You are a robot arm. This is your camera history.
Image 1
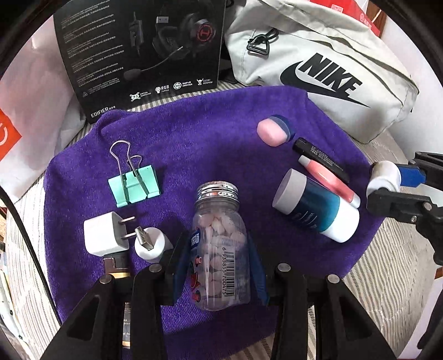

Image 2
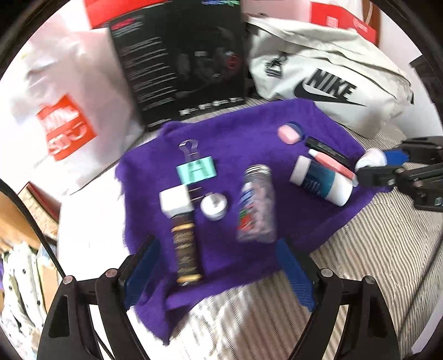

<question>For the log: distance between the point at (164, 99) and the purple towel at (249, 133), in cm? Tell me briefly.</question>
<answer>roughly 16.0 cm</answer>
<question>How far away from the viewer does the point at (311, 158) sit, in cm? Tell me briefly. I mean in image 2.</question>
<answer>Roughly 22.2 cm.</answer>
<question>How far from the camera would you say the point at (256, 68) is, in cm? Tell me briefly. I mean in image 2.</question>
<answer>26.3 cm, roughly.</answer>
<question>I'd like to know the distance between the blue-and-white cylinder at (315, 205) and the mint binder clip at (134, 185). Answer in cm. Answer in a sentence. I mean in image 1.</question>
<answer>It's about 14.5 cm.</answer>
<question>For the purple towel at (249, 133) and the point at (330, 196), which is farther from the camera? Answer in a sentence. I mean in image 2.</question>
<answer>The purple towel at (249, 133) is further away.</answer>
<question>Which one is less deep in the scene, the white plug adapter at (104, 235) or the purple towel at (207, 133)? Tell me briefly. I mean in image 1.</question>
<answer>The white plug adapter, I think.</answer>
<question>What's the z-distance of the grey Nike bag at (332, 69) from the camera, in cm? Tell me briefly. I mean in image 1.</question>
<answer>Maybe 15.0 cm.</answer>
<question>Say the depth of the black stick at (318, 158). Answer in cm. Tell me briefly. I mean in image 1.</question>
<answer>Approximately 16.3 cm.</answer>
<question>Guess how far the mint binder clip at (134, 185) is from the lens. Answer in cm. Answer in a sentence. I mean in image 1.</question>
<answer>It's roughly 13.0 cm from the lens.</answer>
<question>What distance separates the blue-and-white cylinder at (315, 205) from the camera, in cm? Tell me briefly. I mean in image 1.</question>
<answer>Depth: 11.3 cm.</answer>
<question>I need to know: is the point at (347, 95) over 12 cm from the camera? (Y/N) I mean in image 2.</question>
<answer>Y</answer>
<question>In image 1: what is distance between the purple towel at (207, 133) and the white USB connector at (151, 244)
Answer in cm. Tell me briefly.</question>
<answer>12.9 cm or so.</answer>
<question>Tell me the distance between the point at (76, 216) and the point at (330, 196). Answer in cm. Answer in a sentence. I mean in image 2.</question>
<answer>The distance is about 38.6 cm.</answer>
